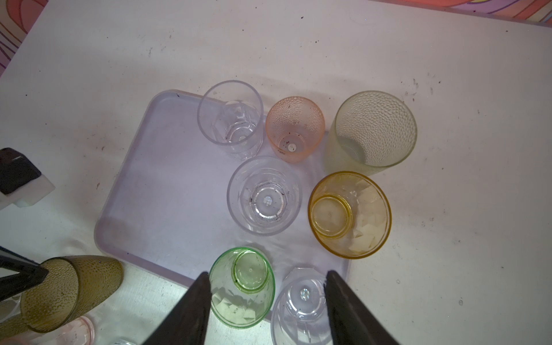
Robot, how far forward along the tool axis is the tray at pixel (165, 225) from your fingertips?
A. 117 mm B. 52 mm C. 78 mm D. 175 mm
D
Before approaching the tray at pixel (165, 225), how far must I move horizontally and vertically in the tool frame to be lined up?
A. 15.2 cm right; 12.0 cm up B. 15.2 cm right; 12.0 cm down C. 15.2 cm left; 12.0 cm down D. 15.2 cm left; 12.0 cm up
C
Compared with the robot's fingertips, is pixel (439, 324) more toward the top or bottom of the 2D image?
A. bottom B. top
A
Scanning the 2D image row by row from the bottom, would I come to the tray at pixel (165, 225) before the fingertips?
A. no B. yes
A
